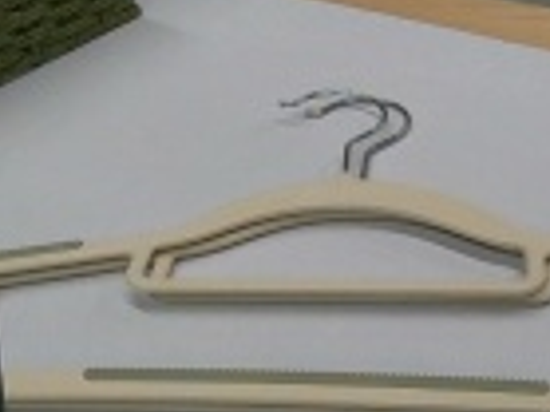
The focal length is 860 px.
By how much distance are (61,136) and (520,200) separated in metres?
0.227

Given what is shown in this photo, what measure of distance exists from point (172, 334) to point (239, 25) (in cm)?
26.9

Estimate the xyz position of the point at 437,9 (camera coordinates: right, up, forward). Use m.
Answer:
(0.106, 0.125, 0.563)

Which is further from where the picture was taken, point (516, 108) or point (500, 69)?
point (500, 69)

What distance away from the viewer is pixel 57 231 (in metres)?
0.369

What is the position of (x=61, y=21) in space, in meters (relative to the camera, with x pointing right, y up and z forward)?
(-0.121, 0.104, 0.511)

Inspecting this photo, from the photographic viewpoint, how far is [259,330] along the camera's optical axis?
11.88 inches

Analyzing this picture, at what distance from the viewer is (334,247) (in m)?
0.337

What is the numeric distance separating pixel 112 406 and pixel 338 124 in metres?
0.194

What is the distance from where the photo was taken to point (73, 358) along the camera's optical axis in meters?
0.302

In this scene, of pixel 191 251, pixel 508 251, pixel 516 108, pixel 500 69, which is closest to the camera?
pixel 508 251

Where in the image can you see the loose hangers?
(322, 291)

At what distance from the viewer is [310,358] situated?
0.287m

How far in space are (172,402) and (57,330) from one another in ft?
0.218

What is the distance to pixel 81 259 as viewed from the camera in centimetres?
34.0

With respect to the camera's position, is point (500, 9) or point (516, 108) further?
point (500, 9)

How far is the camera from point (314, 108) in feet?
1.416

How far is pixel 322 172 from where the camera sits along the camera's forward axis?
38.3cm
